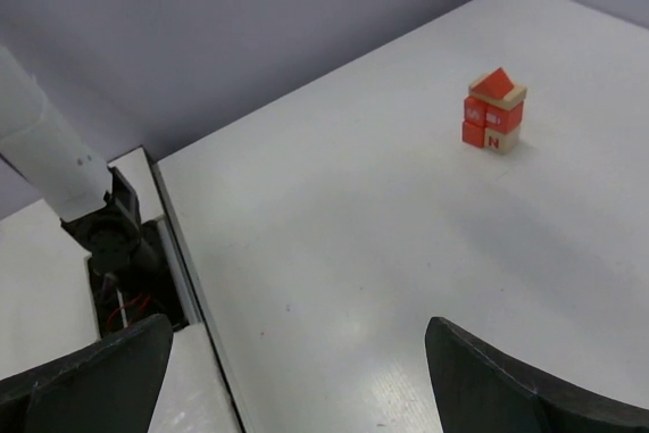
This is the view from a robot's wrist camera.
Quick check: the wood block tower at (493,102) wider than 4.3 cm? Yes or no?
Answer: Yes
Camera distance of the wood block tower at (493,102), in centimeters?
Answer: 50.3 cm
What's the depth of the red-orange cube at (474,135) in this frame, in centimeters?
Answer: 55.5 cm
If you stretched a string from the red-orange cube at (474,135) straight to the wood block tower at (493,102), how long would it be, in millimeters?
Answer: 57 mm
